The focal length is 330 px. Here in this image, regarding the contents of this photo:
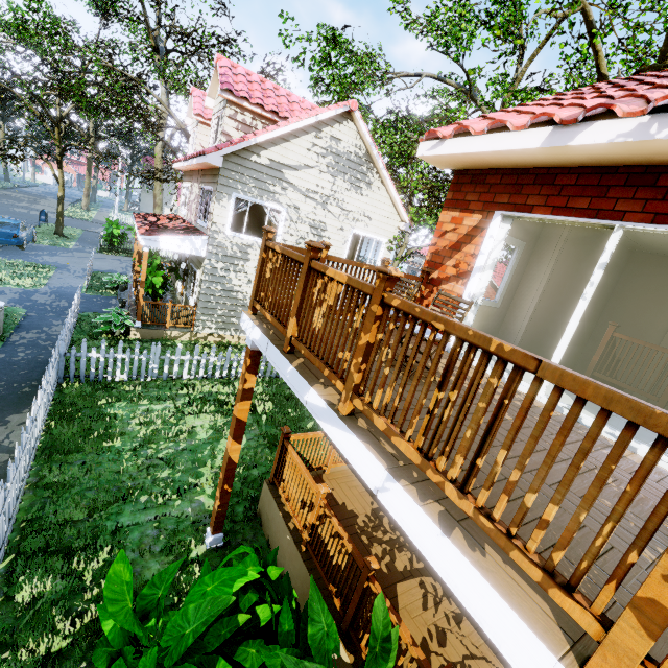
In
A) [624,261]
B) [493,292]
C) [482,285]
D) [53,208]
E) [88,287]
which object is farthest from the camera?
[53,208]

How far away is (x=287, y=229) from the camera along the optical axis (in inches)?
497

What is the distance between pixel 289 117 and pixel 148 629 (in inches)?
516

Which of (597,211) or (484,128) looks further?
(484,128)

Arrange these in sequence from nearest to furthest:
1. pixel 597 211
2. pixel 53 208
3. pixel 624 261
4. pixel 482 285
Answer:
pixel 597 211 → pixel 482 285 → pixel 624 261 → pixel 53 208

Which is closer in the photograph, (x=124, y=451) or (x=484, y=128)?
(x=484, y=128)

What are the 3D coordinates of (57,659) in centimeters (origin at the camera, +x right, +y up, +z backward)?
(-301, -354, -364)

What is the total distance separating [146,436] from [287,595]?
5.18 meters

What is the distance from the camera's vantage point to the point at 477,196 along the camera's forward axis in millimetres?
4996

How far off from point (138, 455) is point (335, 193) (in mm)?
10934

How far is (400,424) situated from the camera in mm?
2020

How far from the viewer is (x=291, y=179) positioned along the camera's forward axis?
12.0 m

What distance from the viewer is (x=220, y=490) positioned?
491 cm

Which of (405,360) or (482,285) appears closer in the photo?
(405,360)

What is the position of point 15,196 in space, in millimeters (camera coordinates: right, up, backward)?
(-35950, 15474, -37656)

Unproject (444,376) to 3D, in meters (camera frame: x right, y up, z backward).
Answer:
(0.59, -0.23, -1.78)

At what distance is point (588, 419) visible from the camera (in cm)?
364

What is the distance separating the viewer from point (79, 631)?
12.7 feet

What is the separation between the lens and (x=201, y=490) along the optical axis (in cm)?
618

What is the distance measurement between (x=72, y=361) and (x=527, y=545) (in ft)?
32.2

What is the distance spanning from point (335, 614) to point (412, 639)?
1282 mm

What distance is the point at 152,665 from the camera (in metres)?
2.14

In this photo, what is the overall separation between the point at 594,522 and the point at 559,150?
11.9ft
